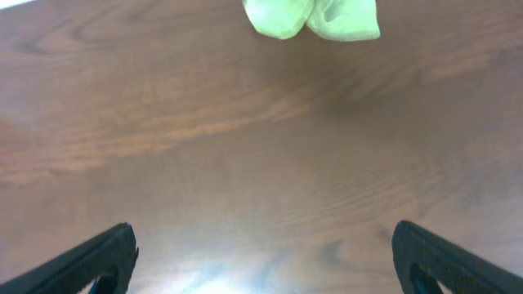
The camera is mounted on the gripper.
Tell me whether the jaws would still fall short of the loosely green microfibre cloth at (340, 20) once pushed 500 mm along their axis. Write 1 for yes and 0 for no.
0
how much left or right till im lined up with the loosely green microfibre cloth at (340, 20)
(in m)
right by 0.119 m
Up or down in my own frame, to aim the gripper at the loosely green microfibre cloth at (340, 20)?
up
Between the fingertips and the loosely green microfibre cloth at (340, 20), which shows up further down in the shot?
the fingertips
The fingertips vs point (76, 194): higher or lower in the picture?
lower
